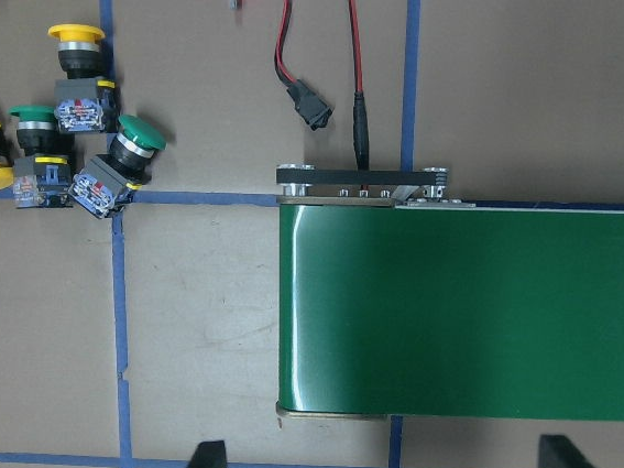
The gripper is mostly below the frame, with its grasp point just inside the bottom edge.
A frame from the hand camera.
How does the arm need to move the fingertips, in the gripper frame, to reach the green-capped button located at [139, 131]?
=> left: 16.6 cm, up: 13.3 cm, forward: 24.3 cm
